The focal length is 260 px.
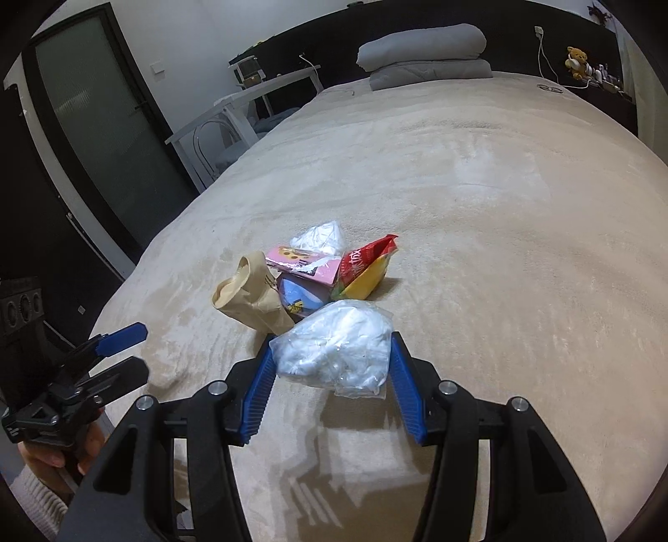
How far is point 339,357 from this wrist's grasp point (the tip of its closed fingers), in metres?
0.03

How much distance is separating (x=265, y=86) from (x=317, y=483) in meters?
1.40

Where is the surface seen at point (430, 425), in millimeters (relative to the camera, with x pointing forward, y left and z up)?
(62, -29, -43)

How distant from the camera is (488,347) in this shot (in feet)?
0.50

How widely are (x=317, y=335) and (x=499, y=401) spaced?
0.436 ft

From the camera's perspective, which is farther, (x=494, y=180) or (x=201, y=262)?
(x=201, y=262)

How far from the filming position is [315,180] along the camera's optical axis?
15.91 inches

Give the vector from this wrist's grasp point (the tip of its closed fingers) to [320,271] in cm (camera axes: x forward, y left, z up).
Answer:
(7.3, 0.9, 4.1)

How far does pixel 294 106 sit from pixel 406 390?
208.1cm

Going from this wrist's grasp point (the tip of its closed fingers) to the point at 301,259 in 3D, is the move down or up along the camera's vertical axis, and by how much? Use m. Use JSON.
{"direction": "up", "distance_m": 0.051}

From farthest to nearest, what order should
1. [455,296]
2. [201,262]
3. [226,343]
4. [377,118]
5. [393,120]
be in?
1. [377,118]
2. [393,120]
3. [201,262]
4. [226,343]
5. [455,296]

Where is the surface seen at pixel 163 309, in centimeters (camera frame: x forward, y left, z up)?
(33.4, 25.9, -5.1)

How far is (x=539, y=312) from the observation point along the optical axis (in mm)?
154

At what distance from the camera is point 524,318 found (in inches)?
6.16

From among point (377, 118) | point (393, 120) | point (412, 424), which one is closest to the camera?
point (412, 424)

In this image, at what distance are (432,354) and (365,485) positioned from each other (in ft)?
0.35

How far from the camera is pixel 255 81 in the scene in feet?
3.40

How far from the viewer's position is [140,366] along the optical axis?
112mm

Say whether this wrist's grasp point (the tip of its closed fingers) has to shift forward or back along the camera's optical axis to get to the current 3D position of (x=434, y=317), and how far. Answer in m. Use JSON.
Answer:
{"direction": "forward", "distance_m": 0.053}

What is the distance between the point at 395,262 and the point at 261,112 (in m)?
2.10

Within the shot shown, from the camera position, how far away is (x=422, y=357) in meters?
0.17

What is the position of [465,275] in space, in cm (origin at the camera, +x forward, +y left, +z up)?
(19.5, -11.4, 0.1)

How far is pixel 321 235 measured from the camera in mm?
245

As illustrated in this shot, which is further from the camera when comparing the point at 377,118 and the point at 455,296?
the point at 377,118

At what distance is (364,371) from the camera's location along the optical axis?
0.335 ft

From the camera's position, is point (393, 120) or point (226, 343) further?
point (393, 120)

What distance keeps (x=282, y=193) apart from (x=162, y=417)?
1.314 ft
